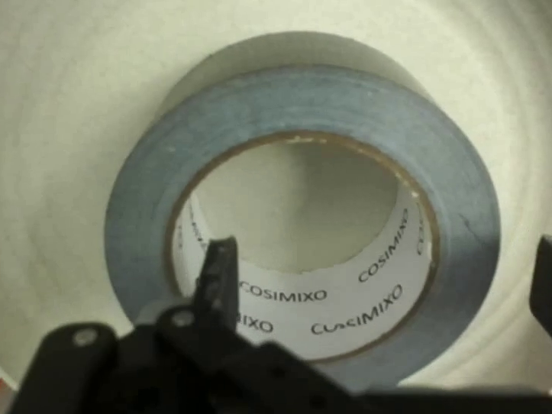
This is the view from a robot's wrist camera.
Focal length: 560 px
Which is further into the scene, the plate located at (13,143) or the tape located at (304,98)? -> The plate.
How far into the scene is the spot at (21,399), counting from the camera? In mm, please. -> Approx. 93 mm.
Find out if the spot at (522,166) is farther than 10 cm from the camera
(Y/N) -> Y.
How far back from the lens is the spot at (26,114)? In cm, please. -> Approx. 19.4 cm.
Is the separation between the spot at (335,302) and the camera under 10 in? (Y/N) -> Y.
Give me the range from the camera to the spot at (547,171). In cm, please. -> Approx. 19.6 cm.
